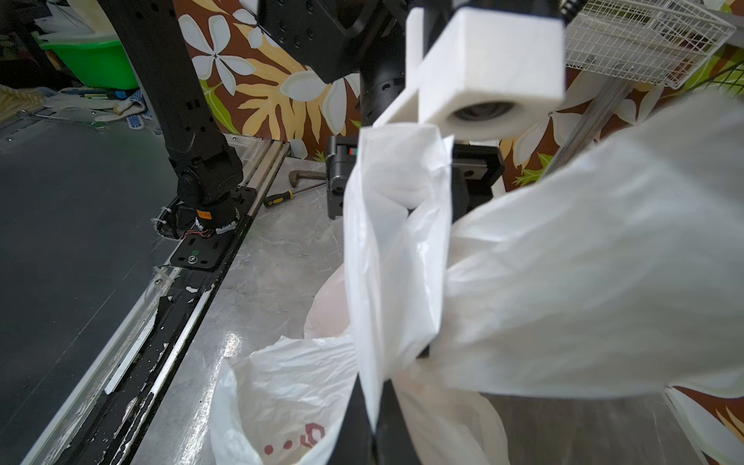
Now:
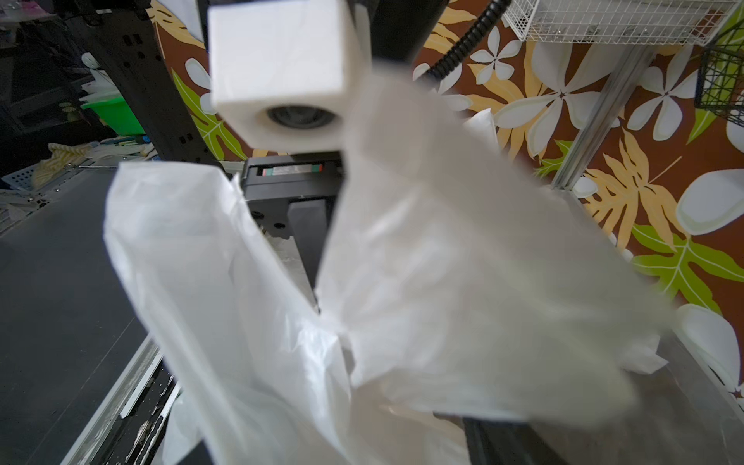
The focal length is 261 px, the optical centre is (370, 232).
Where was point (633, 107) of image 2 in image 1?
[608, 132]
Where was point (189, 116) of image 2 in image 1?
[197, 81]
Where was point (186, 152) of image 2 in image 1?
[191, 119]
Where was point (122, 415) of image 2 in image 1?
[107, 391]
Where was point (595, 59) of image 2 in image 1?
[582, 85]
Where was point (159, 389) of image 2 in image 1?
[148, 365]
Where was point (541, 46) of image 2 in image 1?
hidden
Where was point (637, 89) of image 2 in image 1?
[613, 116]
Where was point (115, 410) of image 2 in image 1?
[98, 386]
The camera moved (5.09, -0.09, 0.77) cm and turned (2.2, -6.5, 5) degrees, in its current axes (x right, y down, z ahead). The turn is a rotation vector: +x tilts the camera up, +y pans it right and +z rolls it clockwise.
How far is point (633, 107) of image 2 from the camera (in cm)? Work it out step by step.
Match in image 1: (608, 132)
Lens distortion: small, but non-square pixels can throw off triangulation
Estimated depth ≈ 52.9 cm
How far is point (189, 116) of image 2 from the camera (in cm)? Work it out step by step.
Match in image 1: (197, 81)
Lens distortion: small, but non-square pixels can throw off triangulation
Estimated depth ≈ 35.4 cm
